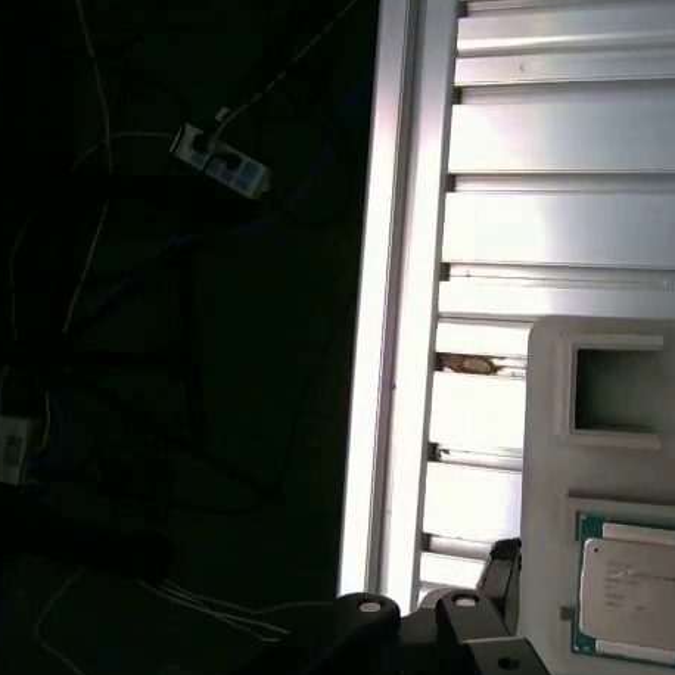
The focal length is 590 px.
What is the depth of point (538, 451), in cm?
23.5
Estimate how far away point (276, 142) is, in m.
1.084
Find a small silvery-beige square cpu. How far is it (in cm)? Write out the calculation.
Position in the image: (641, 590)
Edge pixels: (635, 645), (646, 544)
Apparent span = √((646 - 635)² + (645 - 544)²) = 102 px
True span ≈ 3.7 cm
Distance = focal length × true span / apparent span = 590 × 3.7 / 102 = 21.4 cm
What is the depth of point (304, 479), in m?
1.043
